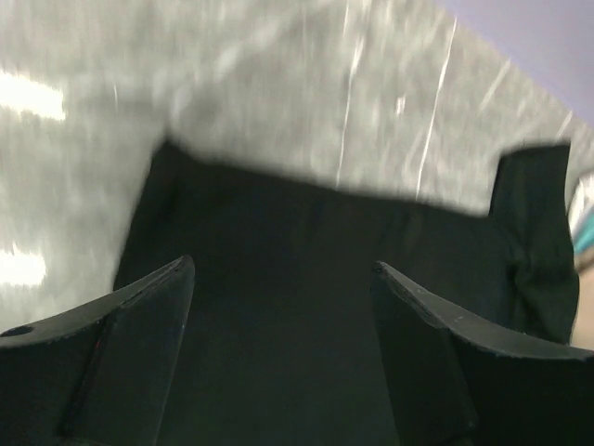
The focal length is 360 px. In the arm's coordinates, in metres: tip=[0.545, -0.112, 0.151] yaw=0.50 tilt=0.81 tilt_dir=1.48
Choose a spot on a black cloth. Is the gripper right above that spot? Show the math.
Black cloth: pixel (279, 364)
Spot straight below the gripper: (196, 211)
Offset right in the image ≈ 0.070 m
Offset up in the image ≈ -0.151 m
Image right, in the arm's axes = (cos(yaw), sin(yaw)) = (cos(0.50), sin(0.50)) = (0.878, 0.479)
Image up, in the arm's axes = (-sin(yaw), cos(yaw)) = (-0.479, 0.878)
Move = offset right * image right + offset up * image up = 0.070 * (0.878, 0.479) + (-0.151) * (-0.479, 0.878) = (0.134, -0.099) m
Goal = tip + move = (0.545, -0.112) + (0.134, -0.099) = (0.679, -0.211) m
Distance to move = sqrt(0.134^2 + (-0.099)^2) = 0.167 m
Lined up (within 0.02 m)? 0.167 >= 0.02, so no
